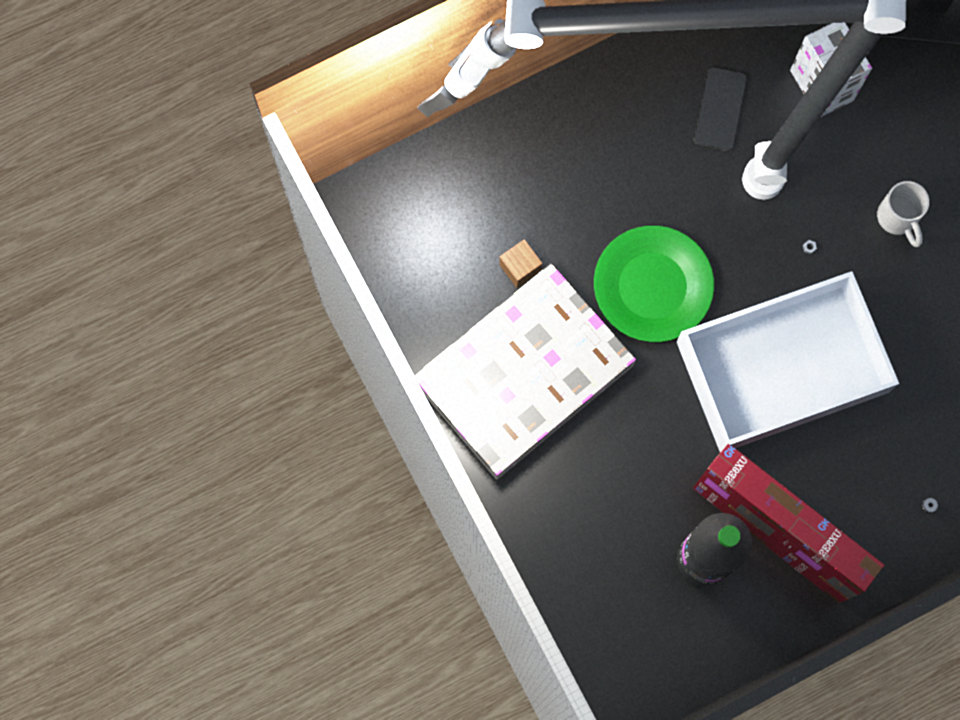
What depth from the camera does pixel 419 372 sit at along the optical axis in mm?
3017

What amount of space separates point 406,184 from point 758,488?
0.806 m

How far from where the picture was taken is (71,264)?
3.937 meters

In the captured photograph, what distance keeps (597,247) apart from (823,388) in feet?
1.458

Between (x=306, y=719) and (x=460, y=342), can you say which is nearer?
(x=460, y=342)

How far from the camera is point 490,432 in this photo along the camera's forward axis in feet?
9.830

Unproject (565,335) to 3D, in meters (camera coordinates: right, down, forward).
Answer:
(0.140, -0.040, 3.032)

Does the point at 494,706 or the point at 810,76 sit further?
the point at 494,706

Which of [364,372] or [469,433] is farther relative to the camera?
[364,372]

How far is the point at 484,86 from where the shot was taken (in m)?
3.117

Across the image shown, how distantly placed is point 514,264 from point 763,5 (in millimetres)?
752

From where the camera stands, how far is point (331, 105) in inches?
112.23

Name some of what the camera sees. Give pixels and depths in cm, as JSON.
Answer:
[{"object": "mug", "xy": [904, 210], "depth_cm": 313.0}, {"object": "phone", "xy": [720, 109], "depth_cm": 316.4}]

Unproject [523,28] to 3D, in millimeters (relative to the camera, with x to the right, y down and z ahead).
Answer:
(61, -463, 2577)

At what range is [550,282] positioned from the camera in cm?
305.1

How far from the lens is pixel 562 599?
299.1 centimetres

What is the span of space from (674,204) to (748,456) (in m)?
0.447

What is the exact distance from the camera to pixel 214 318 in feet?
12.834
